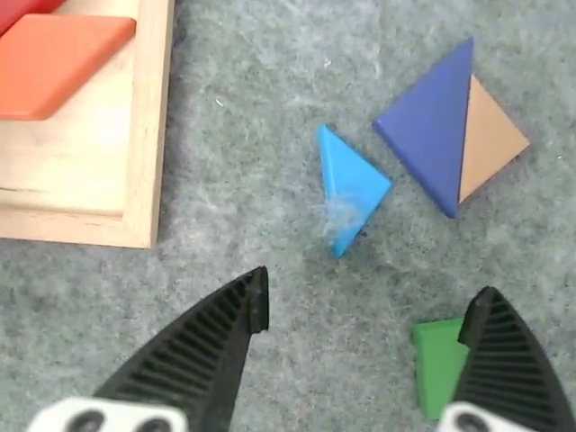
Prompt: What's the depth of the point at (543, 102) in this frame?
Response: Approximately 0.159 metres

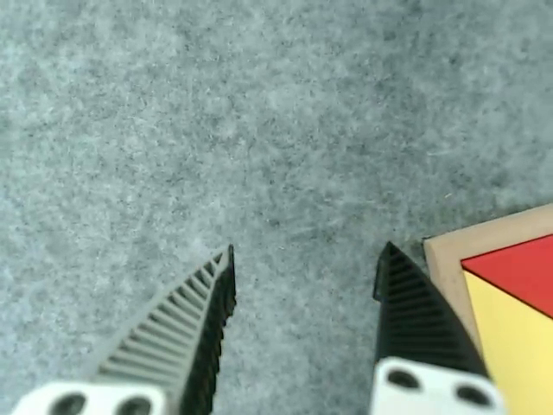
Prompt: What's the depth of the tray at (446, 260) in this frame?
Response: Approximately 0.152 metres

